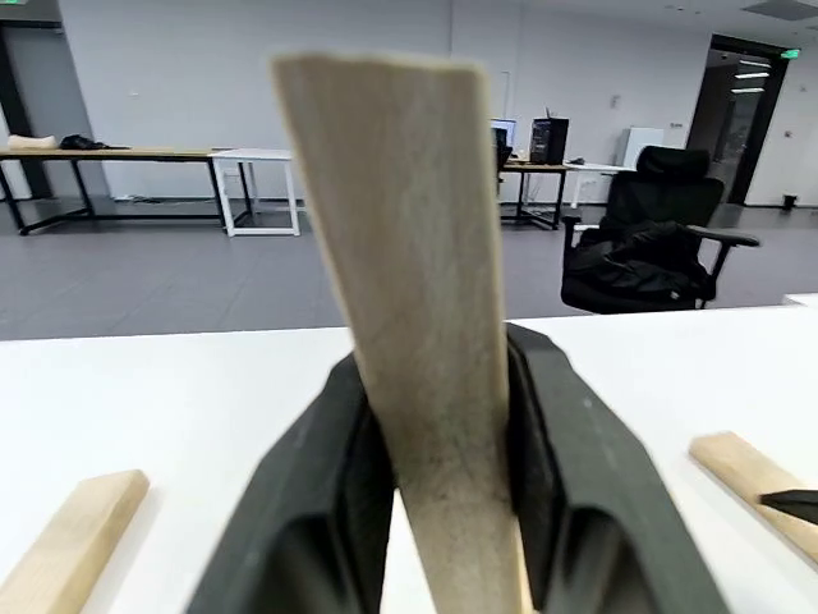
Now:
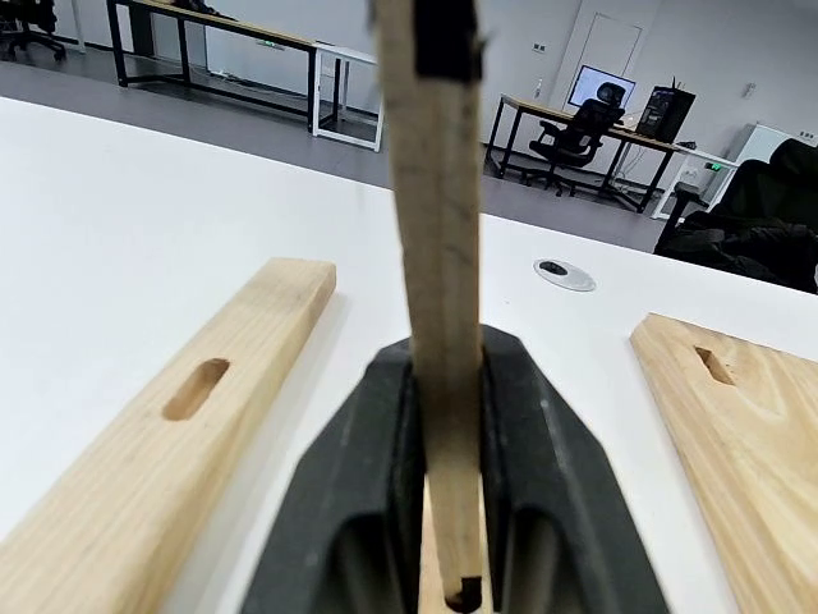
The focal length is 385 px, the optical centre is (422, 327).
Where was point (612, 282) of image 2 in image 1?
hidden
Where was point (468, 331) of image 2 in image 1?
moved
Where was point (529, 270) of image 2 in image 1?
hidden
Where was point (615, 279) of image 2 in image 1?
hidden
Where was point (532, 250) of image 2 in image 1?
hidden
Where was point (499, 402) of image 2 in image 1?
on the gripper
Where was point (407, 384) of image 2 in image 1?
on the gripper
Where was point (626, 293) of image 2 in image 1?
hidden
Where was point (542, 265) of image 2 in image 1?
hidden
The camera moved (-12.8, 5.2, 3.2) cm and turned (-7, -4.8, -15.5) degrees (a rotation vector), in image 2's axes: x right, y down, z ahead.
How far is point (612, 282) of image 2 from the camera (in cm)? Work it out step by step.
Match in image 1: hidden, so can't triangulate
Estimated depth ≈ 42.0 cm
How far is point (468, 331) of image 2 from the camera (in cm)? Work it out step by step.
Match in image 1: it moved, so can't triangulate
Estimated depth ≈ 6.4 cm
